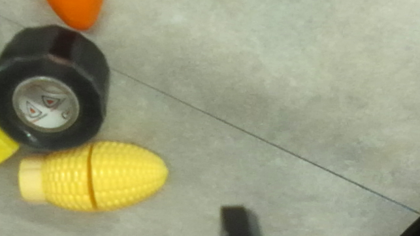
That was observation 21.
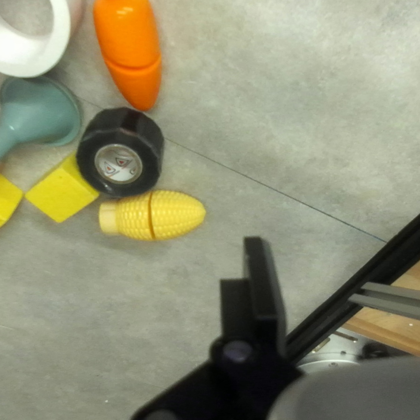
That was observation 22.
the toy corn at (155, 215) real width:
0.036 m
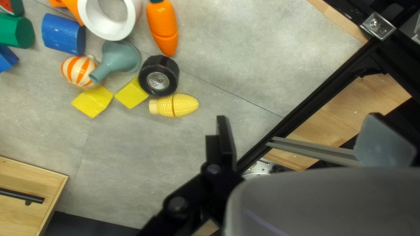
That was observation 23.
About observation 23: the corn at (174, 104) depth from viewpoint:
0.362 m
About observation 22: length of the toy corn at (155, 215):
0.079 m
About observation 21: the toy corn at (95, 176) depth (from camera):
0.362 m
